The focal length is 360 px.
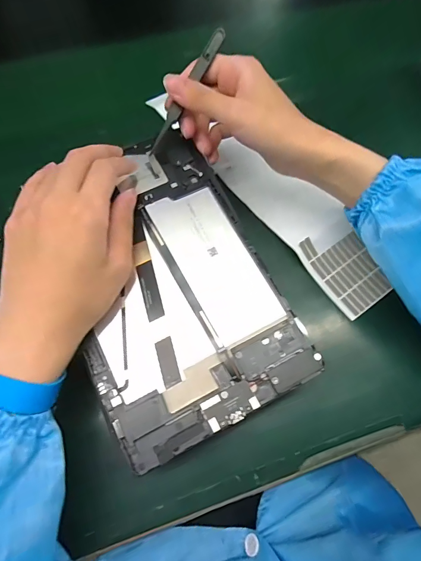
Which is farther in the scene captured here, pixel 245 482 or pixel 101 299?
pixel 245 482

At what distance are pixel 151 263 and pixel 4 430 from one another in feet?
0.47

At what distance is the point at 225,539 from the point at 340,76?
0.62 metres

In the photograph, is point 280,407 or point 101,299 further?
point 280,407

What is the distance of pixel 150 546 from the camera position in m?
0.41

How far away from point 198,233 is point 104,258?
0.08 m

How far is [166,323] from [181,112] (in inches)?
6.79

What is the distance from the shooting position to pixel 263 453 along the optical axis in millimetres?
285

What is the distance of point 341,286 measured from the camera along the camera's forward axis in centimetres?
34.0

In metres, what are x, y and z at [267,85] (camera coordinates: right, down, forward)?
(0.045, -0.154, 0.285)

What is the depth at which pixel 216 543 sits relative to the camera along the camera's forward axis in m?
0.39

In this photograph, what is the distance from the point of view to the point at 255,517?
0.40m

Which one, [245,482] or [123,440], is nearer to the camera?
[123,440]

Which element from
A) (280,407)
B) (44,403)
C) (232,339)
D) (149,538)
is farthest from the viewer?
(149,538)

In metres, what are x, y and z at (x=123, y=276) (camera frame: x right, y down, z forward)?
(-0.062, -0.003, 0.257)

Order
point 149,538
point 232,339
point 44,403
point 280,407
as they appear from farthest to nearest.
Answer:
point 149,538, point 280,407, point 232,339, point 44,403

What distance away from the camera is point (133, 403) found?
0.25 metres

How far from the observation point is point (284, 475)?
0.926 feet

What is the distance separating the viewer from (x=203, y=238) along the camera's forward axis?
0.29 meters

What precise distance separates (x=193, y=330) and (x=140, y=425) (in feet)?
0.24

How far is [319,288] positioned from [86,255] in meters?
0.21

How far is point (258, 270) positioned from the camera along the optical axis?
11.27 inches

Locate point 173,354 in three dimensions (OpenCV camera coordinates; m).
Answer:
(-0.027, 0.054, 0.262)
